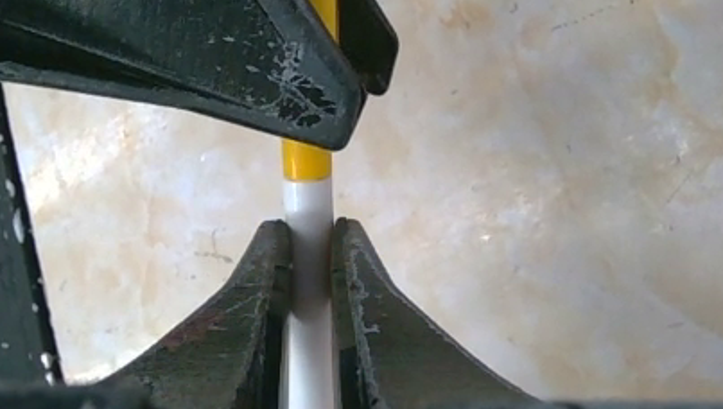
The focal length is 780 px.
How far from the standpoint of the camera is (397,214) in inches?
9.72

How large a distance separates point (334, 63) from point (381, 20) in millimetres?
29

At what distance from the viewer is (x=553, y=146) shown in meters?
0.223

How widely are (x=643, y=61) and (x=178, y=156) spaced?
0.549 ft

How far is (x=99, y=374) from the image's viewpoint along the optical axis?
1.005ft

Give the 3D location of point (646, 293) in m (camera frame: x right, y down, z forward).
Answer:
(0.076, 0.023, 0.211)

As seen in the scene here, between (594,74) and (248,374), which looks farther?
(594,74)

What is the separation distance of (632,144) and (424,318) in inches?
5.30

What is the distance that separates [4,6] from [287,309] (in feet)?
0.244

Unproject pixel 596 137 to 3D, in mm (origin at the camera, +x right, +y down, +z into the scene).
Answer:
(65, -19, 217)

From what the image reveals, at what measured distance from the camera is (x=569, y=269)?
0.221 m

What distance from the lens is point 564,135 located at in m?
0.222

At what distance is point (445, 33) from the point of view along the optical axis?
23.9 centimetres

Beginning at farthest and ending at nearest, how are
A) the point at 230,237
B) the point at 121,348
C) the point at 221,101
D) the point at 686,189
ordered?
the point at 121,348, the point at 230,237, the point at 686,189, the point at 221,101

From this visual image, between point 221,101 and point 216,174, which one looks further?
point 216,174

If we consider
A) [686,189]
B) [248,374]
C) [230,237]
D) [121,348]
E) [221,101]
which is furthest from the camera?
[121,348]

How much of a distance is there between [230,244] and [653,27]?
6.16 inches

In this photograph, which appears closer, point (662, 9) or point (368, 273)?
point (368, 273)

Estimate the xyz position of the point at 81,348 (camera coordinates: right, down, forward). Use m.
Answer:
(-0.112, 0.057, 0.313)

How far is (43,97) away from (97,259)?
3.05 inches

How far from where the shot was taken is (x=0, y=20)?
128 millimetres

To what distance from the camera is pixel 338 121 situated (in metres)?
0.125

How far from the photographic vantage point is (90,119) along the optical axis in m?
0.314
